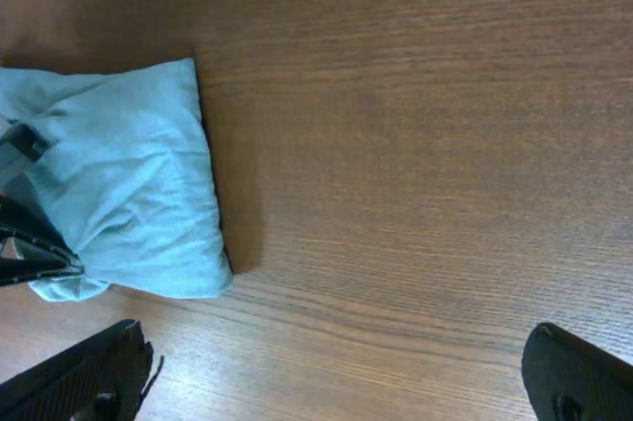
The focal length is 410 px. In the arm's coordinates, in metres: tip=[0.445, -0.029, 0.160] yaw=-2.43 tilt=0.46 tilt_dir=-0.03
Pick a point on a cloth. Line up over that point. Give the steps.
Cloth: at (119, 180)
Spot straight below the gripper: (430, 218)
Gap right in the picture ≈ -0.209 m
Gap up in the picture ≈ 0.018 m
Picture right, in the arm's axes = (cos(yaw), sin(yaw)) = (cos(-2.43), sin(-2.43)) = (-0.757, -0.653)
Picture up, in the arm's axes = (-sin(yaw), cos(yaw)) = (0.653, -0.757)
Move = gap right * picture right + gap up * picture up = -0.209 * (-0.757, -0.653) + 0.018 * (0.653, -0.757) = (0.170, 0.123) m
New position = tip + move = (0.445, -0.029) + (0.170, 0.123) = (0.615, 0.094) m
Distance to move = sqrt(0.170^2 + 0.123^2) = 0.210 m
Lined up to begin with (within 0.02 m)? 0.210 >= 0.02, so no
